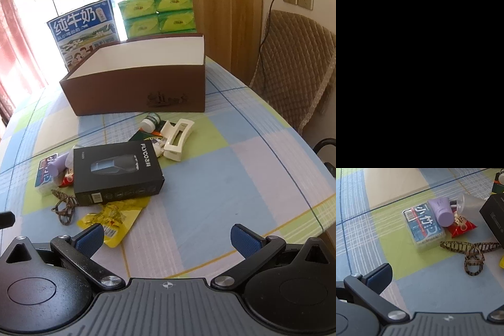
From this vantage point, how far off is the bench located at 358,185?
0.420 m
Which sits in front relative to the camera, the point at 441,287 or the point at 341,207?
the point at 441,287
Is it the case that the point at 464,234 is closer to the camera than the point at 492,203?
no
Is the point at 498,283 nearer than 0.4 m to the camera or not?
yes
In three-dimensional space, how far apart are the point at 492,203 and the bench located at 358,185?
0.342 m
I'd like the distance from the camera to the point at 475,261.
0.265 m
